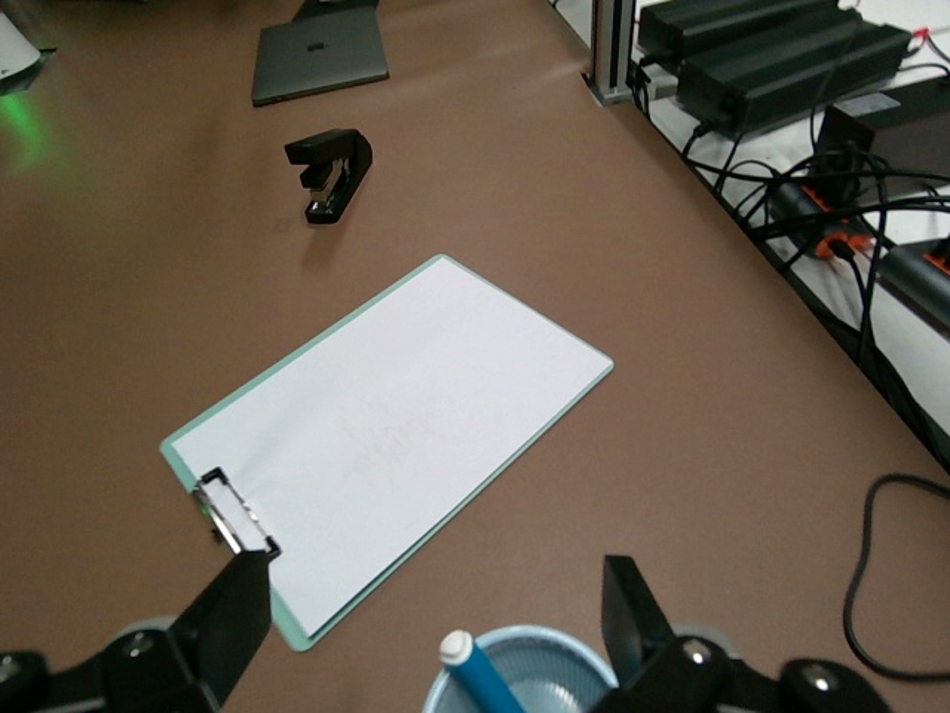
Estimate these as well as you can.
How much must you move, and which ways, to put your fingers on the blue marker (cm)? Tell me briefly.
Looks like 0.7 cm right, 7.1 cm down and 6.1 cm forward.

Would you say the clipboard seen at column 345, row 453 is left or right of the gripper? Tell me briefly.
Confirmed: left.

